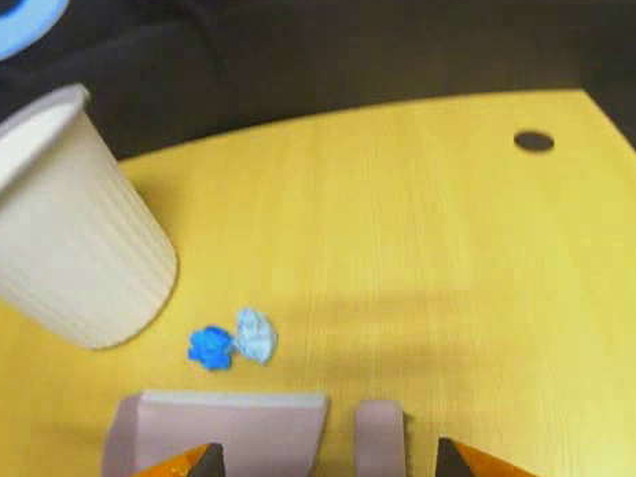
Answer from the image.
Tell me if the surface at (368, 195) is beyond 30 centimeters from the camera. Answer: Yes
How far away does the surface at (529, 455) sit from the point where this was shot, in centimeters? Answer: About 27.2 centimeters
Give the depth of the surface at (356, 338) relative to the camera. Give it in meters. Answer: About 0.390 meters
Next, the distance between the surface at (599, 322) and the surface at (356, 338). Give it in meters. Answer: About 0.232 meters
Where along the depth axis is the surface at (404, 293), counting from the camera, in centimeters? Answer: About 41.4 centimeters
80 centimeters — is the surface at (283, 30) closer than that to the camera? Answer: Yes
